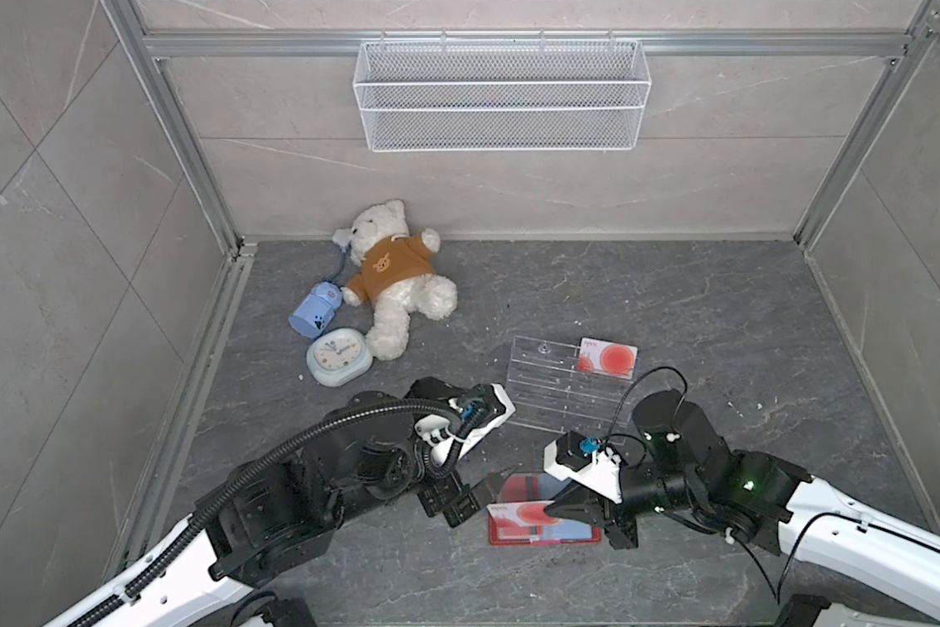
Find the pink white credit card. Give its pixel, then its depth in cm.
(594, 356), 94.1 cm
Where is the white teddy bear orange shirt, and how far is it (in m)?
(393, 277), 1.061 m
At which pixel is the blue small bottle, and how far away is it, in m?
(312, 316), 1.046 m
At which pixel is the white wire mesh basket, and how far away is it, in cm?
(450, 102), 90.2 cm
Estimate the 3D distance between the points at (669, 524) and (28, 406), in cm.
85.3
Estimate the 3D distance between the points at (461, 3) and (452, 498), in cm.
71.0
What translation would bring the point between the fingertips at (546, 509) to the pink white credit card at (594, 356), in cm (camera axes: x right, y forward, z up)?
9.6, 21.7, 16.1
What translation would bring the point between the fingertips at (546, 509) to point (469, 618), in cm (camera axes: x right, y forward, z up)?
-9.5, 7.1, -16.8
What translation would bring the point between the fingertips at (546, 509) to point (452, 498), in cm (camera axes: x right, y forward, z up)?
-10.1, -16.5, 7.0
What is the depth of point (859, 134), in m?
1.06
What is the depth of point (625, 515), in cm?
66.1
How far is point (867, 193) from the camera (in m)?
1.09
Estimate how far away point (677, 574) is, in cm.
82.5
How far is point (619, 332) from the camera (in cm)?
108.9
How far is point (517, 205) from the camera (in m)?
1.21
